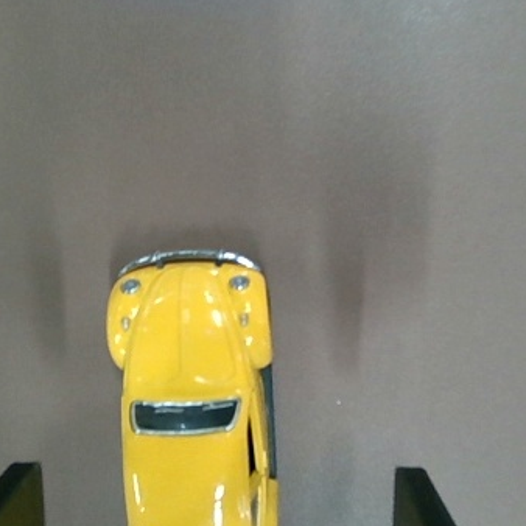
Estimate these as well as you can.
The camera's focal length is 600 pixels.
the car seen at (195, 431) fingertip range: 0.8 in
